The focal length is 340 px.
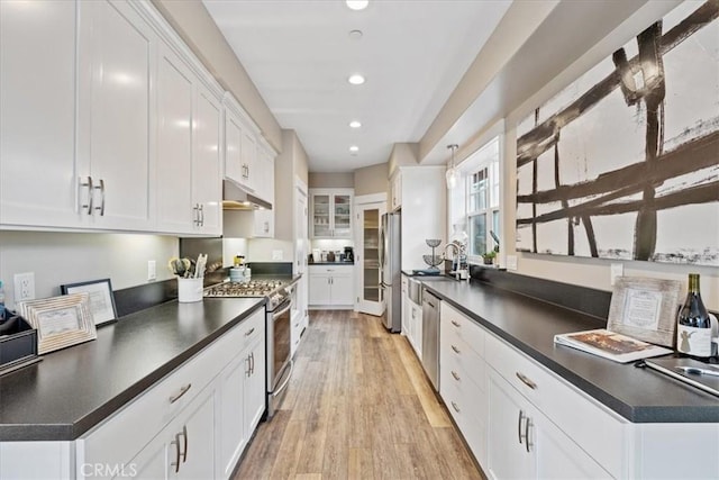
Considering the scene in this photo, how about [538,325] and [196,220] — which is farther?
[196,220]

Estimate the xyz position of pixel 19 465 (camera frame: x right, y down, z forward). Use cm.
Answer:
(-77, 51, 76)

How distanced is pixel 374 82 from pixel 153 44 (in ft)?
6.29

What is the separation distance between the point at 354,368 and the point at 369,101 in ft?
9.19

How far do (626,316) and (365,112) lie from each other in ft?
10.3

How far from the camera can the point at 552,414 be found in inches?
46.2

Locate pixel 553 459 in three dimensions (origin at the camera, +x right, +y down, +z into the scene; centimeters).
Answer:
(67, 76, 117)

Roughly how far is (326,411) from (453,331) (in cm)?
120

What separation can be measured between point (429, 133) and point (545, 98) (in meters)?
2.04

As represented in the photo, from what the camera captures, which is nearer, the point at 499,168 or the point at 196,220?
the point at 196,220

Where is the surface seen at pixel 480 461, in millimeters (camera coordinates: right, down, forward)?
(660, 1210, 1841)

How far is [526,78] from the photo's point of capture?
2.13 metres

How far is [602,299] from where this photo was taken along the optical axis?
167 centimetres

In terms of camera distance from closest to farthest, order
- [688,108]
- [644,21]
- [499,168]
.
1. [688,108]
2. [644,21]
3. [499,168]

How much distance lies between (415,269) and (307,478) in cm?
317

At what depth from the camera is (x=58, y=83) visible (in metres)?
1.07

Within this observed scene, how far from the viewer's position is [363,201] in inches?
254

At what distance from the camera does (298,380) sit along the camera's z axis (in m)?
3.25

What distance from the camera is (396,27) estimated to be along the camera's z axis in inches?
89.4

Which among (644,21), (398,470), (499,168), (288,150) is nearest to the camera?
(644,21)

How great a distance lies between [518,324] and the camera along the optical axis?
5.39 ft

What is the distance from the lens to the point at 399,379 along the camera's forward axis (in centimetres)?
329

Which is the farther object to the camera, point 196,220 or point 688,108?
point 196,220
